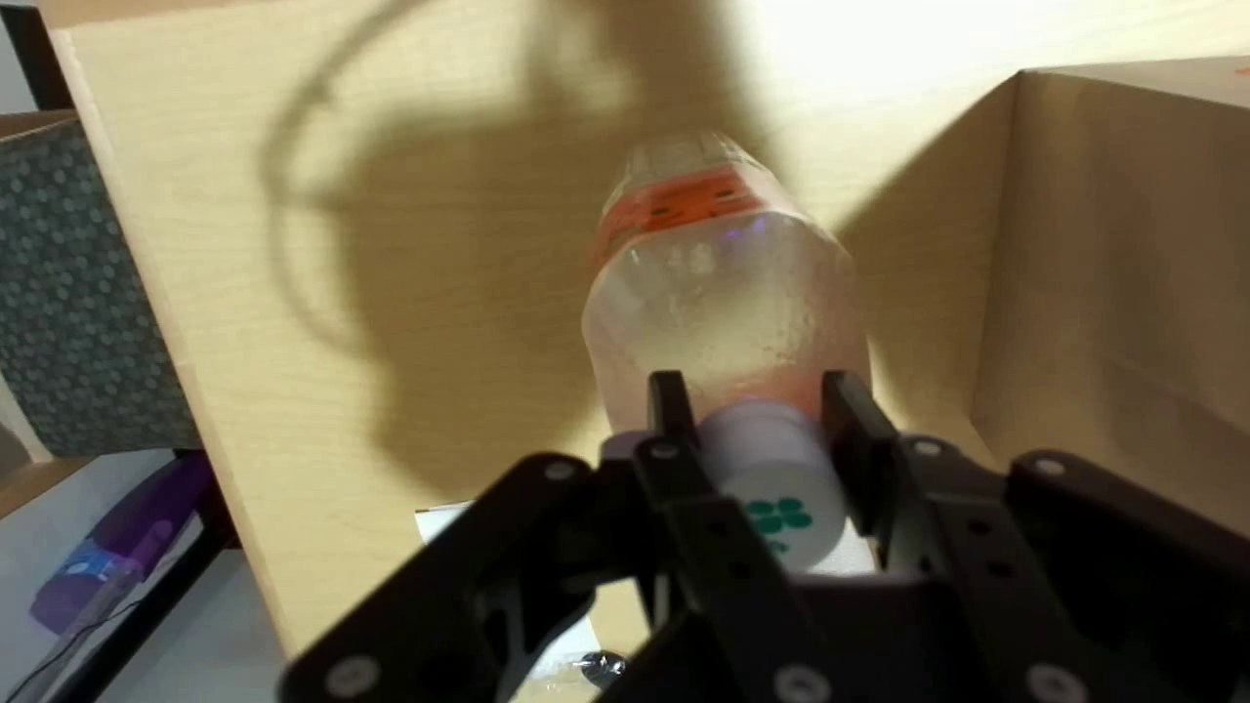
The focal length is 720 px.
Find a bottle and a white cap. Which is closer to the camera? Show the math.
Bottle: pixel (723, 296), depth: about 17.8 cm
White cap: pixel (766, 455), depth: about 14.5 cm
Depths: 14.5 < 17.8
Answer: white cap
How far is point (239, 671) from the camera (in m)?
1.12
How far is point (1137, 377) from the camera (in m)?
0.28
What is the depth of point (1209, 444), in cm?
24.4
